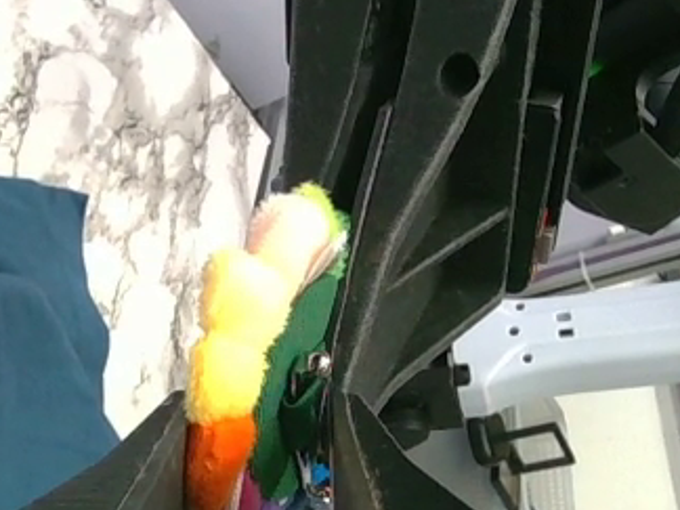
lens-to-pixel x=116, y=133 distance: 512 mm
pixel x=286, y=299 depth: 133 mm
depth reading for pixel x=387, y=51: 183 mm
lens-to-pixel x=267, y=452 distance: 140 mm
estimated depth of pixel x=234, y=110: 664 mm
